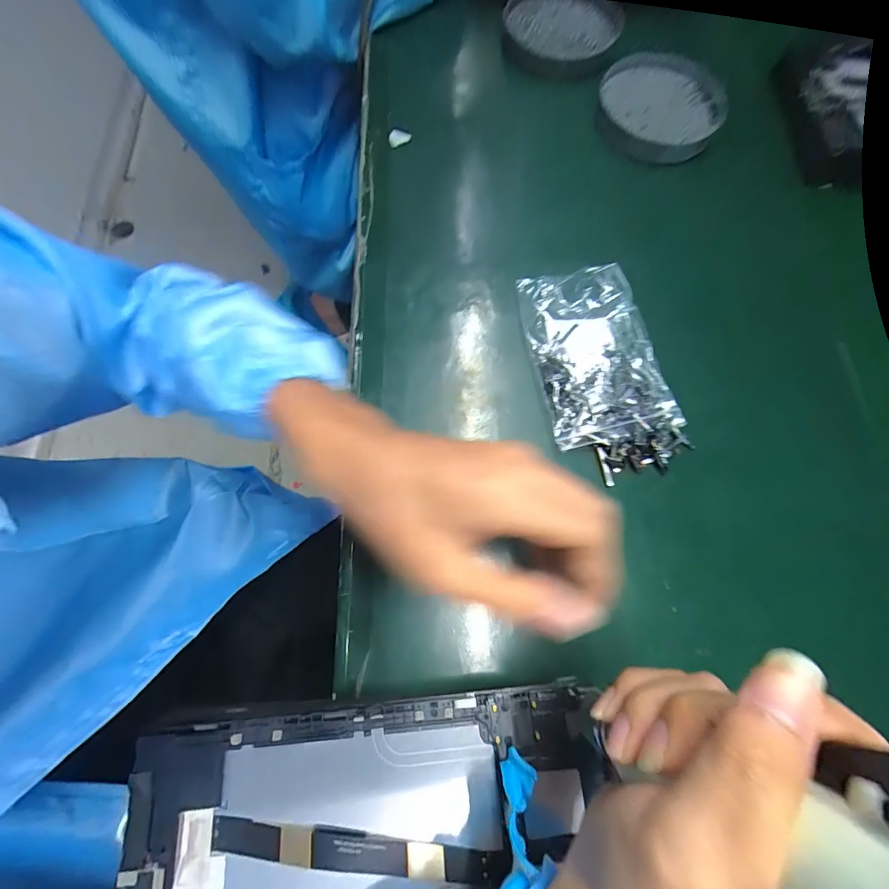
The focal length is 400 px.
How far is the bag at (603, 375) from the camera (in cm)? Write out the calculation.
Opposite edges: (551, 275), (612, 487)
Actual span ~ 16.1 cm
Apparent span = sqrt((612 - 551)**2 + (487 - 275)**2) = 221 px
Depth = focal length * actual span / apparent span = 400 * 16.1 / 221 = 29.1 cm
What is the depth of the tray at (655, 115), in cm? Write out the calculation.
Opposite edges: (597, 106), (728, 106)
Actual span ~ 12.3 cm
Apparent span = 728 - 597 = 131 px
Depth = focal length * actual span / apparent span = 400 * 12.3 / 131 = 37.6 cm
